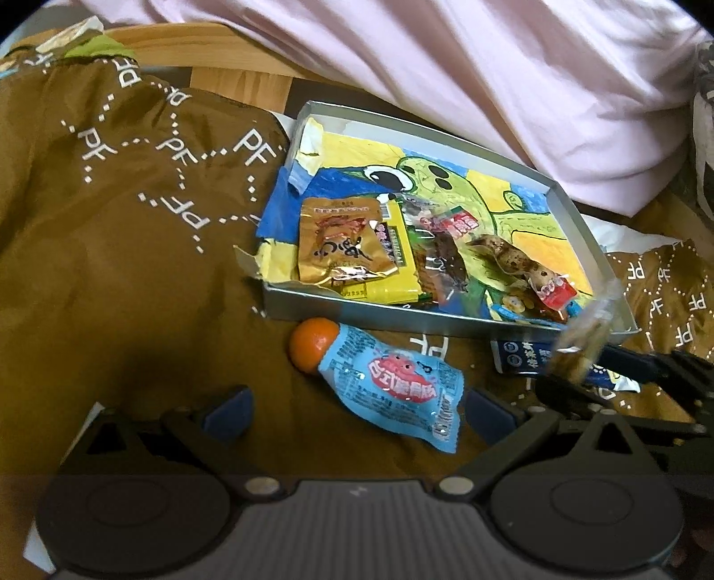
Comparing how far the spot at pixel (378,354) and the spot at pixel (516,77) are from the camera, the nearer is the spot at pixel (378,354).
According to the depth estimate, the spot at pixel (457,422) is 0.18 m from the camera.
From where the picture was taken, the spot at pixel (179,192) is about 0.18 m away.
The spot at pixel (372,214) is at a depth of 0.24 m.
